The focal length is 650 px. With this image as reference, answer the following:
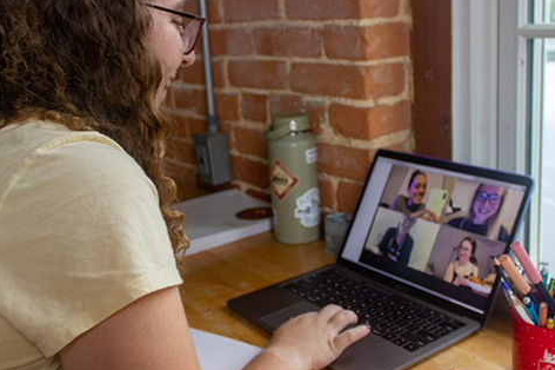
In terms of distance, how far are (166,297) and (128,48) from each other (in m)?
0.33

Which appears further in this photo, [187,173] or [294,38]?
[187,173]

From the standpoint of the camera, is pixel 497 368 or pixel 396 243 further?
pixel 396 243

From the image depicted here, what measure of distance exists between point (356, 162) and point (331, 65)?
22 cm

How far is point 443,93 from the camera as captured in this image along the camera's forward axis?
1321mm

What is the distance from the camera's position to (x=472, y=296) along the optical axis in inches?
41.7

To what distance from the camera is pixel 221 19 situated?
5.71 ft

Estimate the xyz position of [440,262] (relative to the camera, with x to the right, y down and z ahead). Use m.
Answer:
(0.28, 0.13, 1.13)

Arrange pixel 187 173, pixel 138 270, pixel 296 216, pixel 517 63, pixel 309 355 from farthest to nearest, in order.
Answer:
pixel 187 173, pixel 296 216, pixel 517 63, pixel 309 355, pixel 138 270

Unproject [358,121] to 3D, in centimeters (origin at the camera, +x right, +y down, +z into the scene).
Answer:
(17, -13, 137)

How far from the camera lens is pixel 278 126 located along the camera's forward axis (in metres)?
1.44

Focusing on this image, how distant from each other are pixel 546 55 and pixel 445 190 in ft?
1.03

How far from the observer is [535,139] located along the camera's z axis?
123 centimetres

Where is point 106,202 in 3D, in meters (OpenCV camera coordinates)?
(-0.17, 0.02, 0.64)

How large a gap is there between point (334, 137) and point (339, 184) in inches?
4.2

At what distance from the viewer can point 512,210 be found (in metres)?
1.04

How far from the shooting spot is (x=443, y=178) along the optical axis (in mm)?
1176

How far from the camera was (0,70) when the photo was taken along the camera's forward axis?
30.1 inches

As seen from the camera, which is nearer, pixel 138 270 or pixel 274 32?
pixel 138 270

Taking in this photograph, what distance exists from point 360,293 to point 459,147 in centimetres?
38

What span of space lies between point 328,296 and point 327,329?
0.19 m

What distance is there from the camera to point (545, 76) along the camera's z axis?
119 centimetres

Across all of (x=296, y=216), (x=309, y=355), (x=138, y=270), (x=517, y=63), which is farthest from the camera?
(x=296, y=216)
